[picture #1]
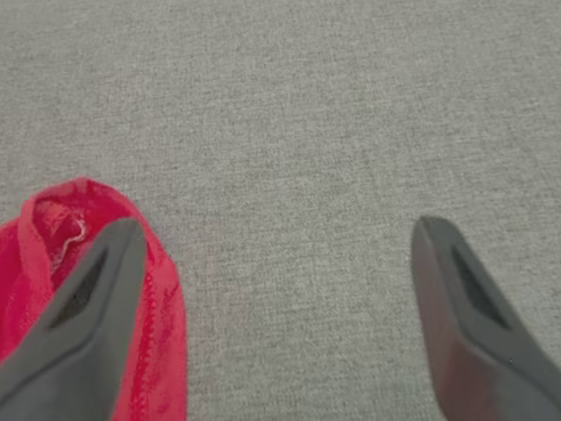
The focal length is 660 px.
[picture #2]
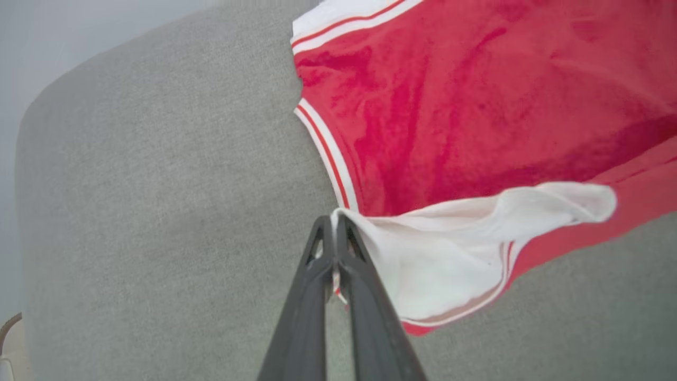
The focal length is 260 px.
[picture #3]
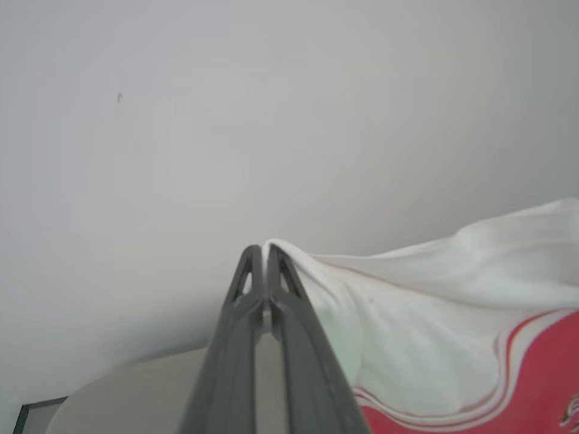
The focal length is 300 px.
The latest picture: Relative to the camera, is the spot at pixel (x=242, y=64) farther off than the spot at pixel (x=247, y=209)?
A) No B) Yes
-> A
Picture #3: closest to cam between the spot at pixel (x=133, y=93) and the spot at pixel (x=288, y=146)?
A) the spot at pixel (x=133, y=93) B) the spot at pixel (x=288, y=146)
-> A
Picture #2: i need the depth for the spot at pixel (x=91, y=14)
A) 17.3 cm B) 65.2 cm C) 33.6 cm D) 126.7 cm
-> C
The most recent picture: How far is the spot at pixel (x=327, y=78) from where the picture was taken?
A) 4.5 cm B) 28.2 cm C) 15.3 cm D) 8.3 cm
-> B
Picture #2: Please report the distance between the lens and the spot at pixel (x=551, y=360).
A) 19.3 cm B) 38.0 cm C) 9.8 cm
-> A
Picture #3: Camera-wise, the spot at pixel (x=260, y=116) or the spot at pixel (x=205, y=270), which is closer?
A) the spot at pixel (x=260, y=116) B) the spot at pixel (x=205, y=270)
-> A
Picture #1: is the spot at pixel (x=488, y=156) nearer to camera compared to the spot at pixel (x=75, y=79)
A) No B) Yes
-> B
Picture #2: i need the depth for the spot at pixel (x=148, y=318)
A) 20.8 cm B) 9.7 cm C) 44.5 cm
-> A
